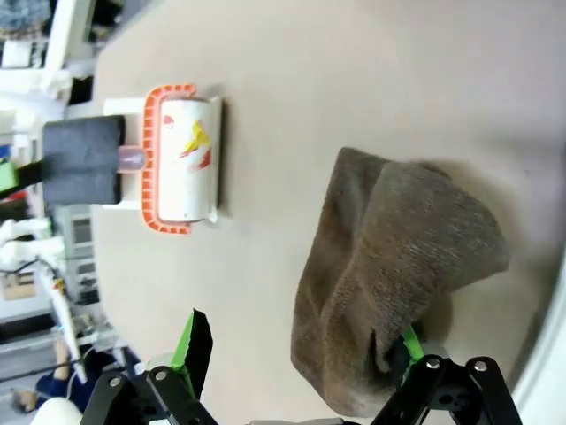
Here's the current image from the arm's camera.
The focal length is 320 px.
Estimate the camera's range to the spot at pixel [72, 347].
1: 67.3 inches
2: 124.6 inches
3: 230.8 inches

1

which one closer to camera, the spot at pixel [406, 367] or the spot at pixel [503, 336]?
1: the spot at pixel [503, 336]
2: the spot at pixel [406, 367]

2

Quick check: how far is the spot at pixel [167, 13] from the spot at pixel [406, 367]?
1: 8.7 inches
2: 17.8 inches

2

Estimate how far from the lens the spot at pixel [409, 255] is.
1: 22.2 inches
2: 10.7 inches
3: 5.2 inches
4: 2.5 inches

3

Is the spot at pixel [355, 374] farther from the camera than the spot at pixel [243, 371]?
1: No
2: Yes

1

